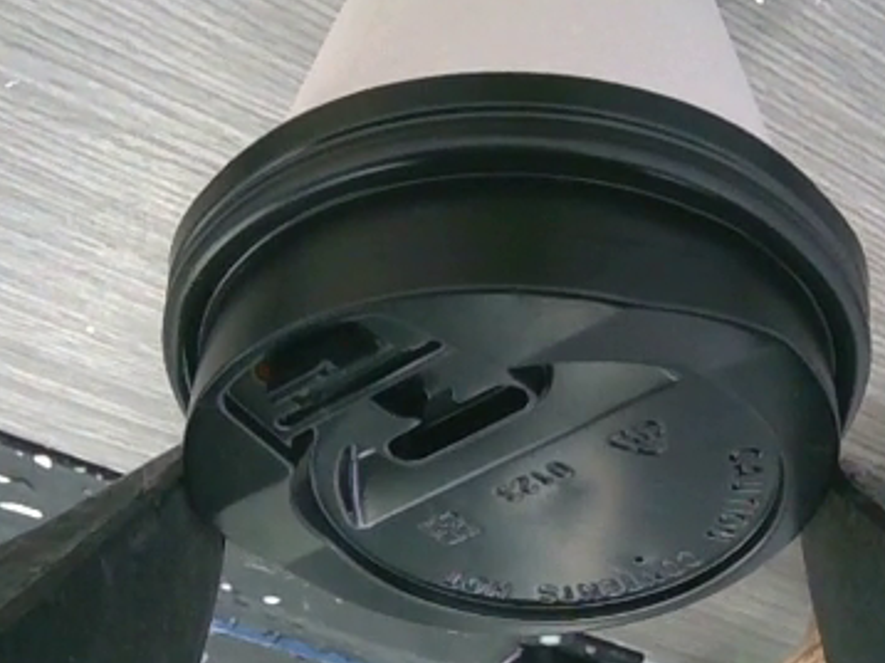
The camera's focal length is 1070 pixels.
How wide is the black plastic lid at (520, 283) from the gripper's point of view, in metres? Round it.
I'd say 0.08 m.
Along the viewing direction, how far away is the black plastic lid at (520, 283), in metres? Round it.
0.10 m, roughly.
